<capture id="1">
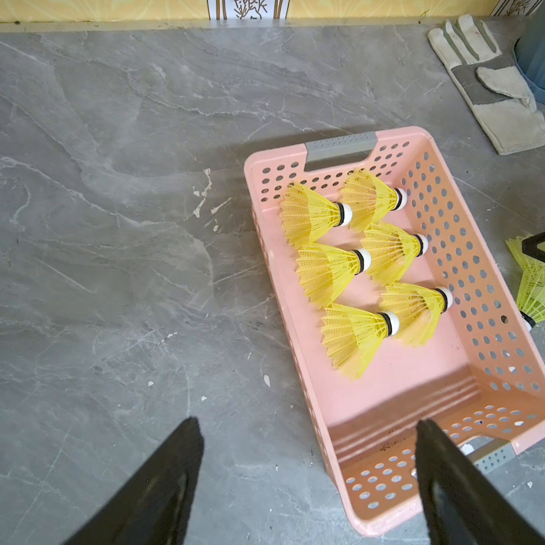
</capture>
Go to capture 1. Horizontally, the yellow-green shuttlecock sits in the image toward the right.
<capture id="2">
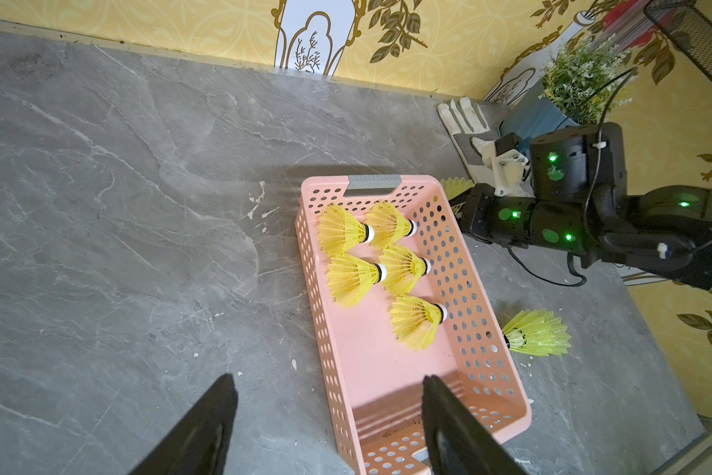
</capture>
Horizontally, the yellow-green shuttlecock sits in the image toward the right.
